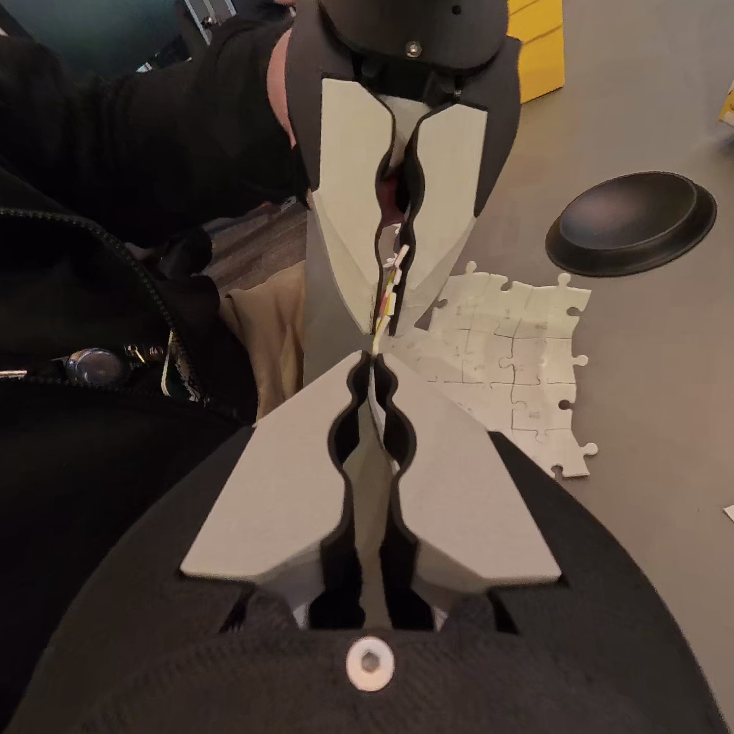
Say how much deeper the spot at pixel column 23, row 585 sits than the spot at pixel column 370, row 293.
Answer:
24 millimetres.
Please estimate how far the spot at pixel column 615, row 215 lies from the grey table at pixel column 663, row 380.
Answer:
120 millimetres.
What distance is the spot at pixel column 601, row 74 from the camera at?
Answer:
392 millimetres.
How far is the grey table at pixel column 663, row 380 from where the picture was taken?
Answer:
191 millimetres.
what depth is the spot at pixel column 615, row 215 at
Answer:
254 millimetres.
